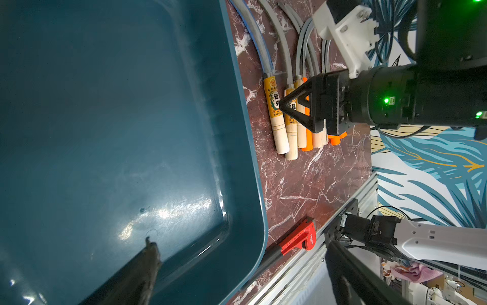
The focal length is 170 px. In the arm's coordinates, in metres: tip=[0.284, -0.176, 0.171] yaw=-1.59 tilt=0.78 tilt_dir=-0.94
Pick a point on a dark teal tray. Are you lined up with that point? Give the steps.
Dark teal tray: pixel (127, 153)
Where the gripper would land if it went straight down: (169, 192)
Gap right in the image ≈ -0.042 m
Gap up in the image ≈ 0.046 m
Image right, in the arm's axes = (cos(yaw), sin(yaw)) = (cos(-1.59), sin(-1.59)) = (-0.019, -1.000)
Image up, in the arm's axes = (-sin(yaw), cos(yaw)) = (1.000, -0.019)
Move = gap right × image right + gap up × image up = -0.042 × (-0.019, -1.000) + 0.046 × (1.000, -0.019) = (0.047, 0.041) m
Target = tip + move = (0.284, -0.176) + (0.047, 0.041) = (0.331, -0.135) m
Length of the move = √(0.047² + 0.041²) = 0.062 m
Lined up (within 0.02 m)? 0.062 ≥ 0.02, so no
